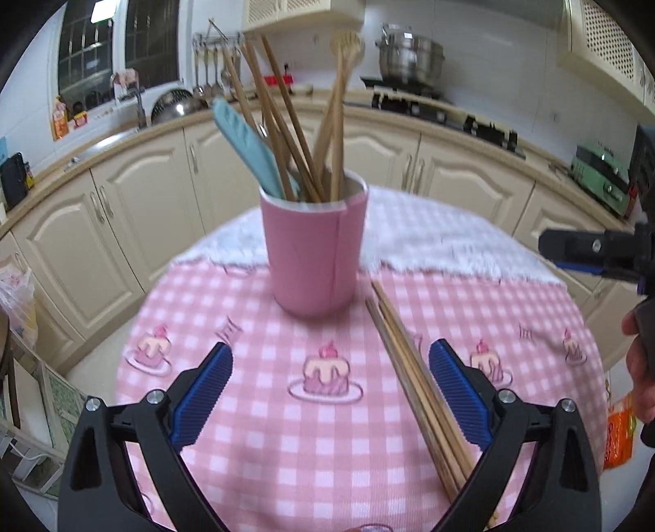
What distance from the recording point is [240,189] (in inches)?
48.13

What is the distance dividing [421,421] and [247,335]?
158mm

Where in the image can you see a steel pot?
[409, 57]

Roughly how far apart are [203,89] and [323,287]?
1.712 m

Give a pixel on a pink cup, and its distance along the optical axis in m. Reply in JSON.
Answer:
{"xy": [313, 254], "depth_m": 0.174}

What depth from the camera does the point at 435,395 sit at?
0.549 feet

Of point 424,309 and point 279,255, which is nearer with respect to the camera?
point 279,255

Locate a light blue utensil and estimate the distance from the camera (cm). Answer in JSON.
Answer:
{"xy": [246, 143], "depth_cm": 15.3}

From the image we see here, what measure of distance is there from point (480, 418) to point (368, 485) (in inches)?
4.45

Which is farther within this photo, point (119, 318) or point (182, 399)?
point (119, 318)

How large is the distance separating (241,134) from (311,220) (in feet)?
0.269

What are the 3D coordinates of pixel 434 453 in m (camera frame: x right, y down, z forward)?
(0.074, 0.128, 0.135)

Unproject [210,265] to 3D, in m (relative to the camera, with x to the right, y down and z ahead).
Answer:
(-0.137, -0.009, 0.265)

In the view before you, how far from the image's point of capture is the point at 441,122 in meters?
0.709

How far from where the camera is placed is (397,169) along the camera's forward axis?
833mm

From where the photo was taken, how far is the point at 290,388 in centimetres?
17.4

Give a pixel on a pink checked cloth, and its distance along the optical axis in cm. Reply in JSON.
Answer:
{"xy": [287, 430], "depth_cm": 15.0}

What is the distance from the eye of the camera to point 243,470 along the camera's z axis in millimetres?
123

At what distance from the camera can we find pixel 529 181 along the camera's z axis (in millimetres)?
545

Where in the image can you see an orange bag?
[618, 434]

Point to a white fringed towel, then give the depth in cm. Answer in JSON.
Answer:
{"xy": [430, 242], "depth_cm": 31.3}

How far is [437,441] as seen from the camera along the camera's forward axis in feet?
0.462
